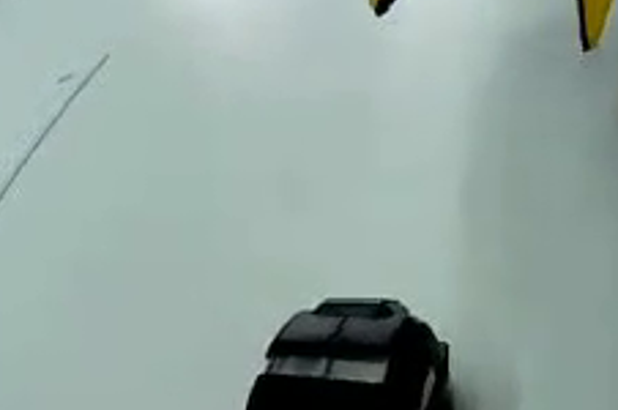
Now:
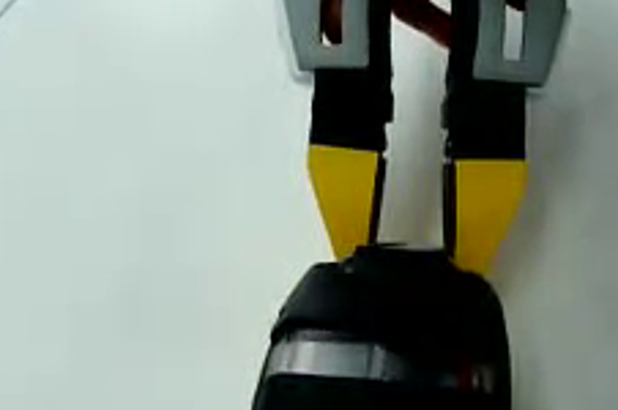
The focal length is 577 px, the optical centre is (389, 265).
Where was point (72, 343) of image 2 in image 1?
[157, 364]
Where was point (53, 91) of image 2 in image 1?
[137, 155]
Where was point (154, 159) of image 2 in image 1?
[225, 216]
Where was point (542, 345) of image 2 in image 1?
[536, 366]
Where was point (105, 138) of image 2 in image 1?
[184, 197]
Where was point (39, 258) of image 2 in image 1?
[130, 297]
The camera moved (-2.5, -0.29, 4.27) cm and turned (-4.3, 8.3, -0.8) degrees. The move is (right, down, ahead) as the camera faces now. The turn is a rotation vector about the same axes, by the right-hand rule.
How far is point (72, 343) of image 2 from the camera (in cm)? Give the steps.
In image 1: (157, 364)
Lens distortion: too large to triangulate
Depth by eye ≈ 18.6 cm
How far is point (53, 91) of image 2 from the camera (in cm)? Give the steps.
In image 1: (137, 155)
Lens distortion: too large to triangulate
Depth by eye ≈ 27.0 cm
